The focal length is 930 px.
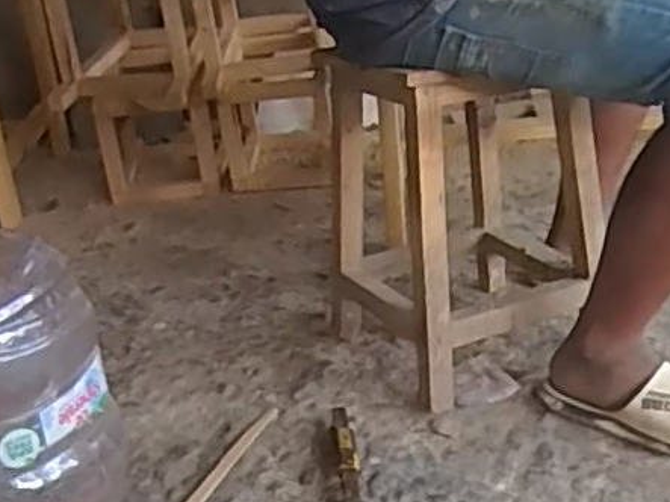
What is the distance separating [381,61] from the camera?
3.715ft

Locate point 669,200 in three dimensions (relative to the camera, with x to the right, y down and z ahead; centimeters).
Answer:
(38.0, -5.8, 105.2)

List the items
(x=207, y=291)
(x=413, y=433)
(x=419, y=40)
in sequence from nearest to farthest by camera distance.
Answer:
(x=419, y=40), (x=413, y=433), (x=207, y=291)

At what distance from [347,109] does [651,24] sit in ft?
1.651

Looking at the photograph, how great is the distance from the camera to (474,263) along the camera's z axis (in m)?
1.614

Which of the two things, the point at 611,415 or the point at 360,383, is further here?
the point at 360,383

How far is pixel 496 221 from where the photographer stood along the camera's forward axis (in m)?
1.571

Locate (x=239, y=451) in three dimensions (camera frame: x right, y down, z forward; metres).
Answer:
(-0.124, 0.262, 1.216)

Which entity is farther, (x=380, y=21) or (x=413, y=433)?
(x=413, y=433)

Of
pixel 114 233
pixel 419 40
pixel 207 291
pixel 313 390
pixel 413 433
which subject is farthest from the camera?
pixel 114 233

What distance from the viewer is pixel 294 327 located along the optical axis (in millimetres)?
1551

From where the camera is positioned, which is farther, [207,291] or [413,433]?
[207,291]

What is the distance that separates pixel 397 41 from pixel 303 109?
158.6 cm

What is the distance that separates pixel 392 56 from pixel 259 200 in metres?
1.113

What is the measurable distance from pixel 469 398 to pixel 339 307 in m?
0.298

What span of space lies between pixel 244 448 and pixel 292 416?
89 mm

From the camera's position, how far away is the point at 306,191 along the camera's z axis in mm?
2204

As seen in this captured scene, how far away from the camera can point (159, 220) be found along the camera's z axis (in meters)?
2.121

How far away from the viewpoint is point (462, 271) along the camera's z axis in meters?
1.634

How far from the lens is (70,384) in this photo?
3.371ft

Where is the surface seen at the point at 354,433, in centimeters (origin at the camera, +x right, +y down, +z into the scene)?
(2.5, 23.5, 120.0)

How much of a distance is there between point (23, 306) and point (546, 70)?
2.061 feet

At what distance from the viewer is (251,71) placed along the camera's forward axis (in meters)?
2.333
